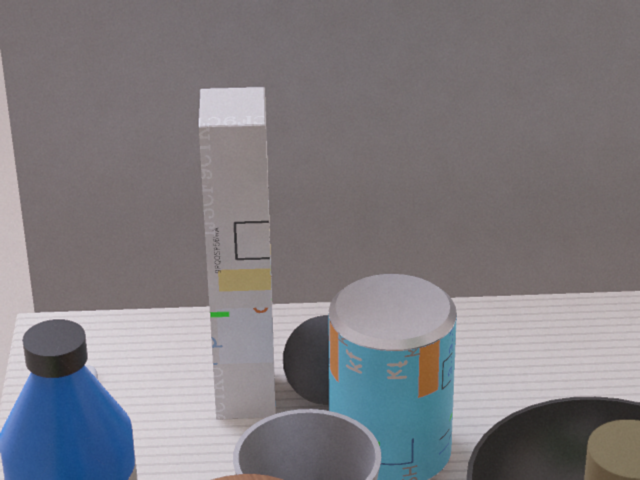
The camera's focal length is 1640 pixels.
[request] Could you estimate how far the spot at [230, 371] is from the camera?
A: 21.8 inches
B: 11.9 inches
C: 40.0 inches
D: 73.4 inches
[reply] C
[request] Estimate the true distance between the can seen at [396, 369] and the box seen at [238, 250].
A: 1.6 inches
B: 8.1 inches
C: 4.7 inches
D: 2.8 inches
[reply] C
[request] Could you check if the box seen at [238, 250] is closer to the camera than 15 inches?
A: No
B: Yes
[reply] A
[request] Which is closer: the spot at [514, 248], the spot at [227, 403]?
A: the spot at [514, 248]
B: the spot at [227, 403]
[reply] B
